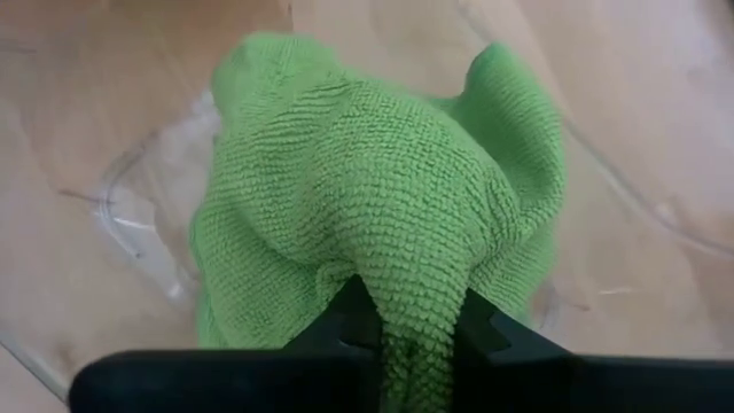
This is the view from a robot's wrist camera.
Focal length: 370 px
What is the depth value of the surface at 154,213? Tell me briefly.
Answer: Somewhere near 18.1 centimetres.
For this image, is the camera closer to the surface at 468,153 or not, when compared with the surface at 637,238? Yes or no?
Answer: yes
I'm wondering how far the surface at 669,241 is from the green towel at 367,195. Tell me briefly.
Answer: About 23.1 centimetres apart.
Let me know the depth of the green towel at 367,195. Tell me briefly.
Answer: Roughly 8.3 centimetres.
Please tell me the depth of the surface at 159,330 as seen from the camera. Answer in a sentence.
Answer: It's 17.3 centimetres away.
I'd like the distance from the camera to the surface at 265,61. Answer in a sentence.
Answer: The camera is 12.8 centimetres from the surface at 265,61.
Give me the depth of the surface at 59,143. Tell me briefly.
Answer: 17.8 centimetres from the camera.
